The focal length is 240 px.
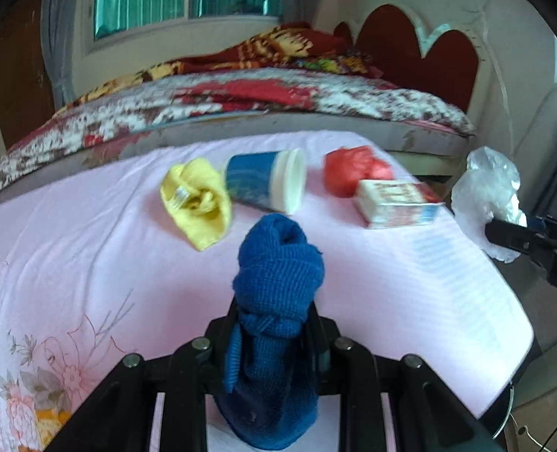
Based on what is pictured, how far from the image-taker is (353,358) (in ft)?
0.219

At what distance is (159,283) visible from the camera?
0.191m

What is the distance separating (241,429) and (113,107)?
1.932ft

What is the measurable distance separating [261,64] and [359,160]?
1.170 metres

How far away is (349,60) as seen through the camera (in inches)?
42.19

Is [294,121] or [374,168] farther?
[294,121]

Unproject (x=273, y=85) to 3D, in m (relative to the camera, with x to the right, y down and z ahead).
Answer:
(-0.011, -0.351, 0.505)

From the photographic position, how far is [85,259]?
0.199m

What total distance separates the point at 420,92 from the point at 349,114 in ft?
1.359

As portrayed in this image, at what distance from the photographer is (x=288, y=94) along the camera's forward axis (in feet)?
1.596

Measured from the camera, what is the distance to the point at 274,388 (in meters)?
0.081

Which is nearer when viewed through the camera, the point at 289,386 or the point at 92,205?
the point at 289,386

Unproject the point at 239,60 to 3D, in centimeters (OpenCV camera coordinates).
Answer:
(-22.0, -98.9, 111.9)

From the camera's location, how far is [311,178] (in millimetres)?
330

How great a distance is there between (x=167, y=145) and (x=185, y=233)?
32.2 centimetres

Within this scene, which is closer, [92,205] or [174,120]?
[92,205]

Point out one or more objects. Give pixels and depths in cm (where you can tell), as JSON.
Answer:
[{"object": "pink-covered table", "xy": [69, 255]}, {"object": "yellow sock", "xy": [199, 202], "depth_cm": 24.3}, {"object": "red plastic bag", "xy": [351, 168], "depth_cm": 27.3}, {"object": "blue paper cup", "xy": [267, 179], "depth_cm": 23.9}, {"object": "small carton", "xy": [397, 206], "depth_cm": 24.2}, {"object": "rolled blue sock", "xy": [279, 271], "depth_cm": 9.6}]

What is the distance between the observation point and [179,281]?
7.70 inches
